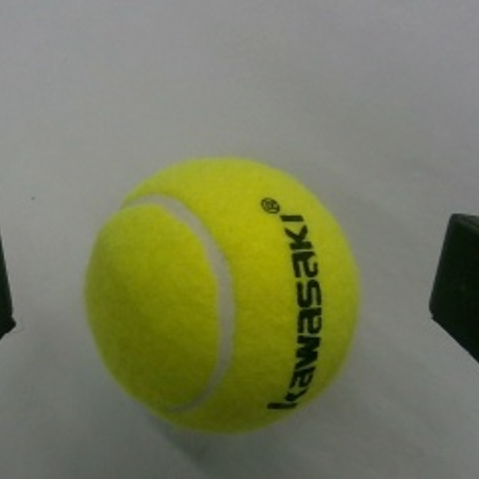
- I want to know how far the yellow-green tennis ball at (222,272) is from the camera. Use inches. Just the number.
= 3.2
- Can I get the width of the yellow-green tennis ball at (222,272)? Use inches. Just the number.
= 2.3
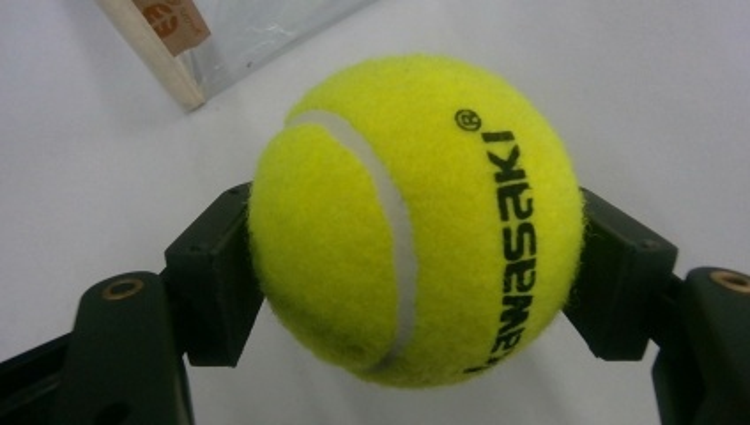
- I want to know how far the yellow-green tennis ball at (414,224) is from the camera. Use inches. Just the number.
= 2.4
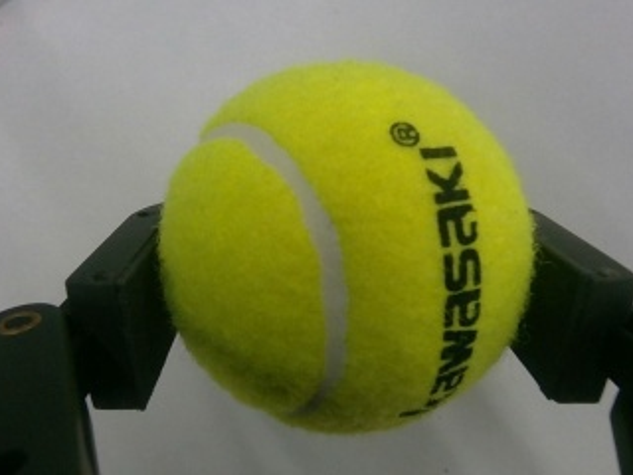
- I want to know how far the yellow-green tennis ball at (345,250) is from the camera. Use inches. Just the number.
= 2.4
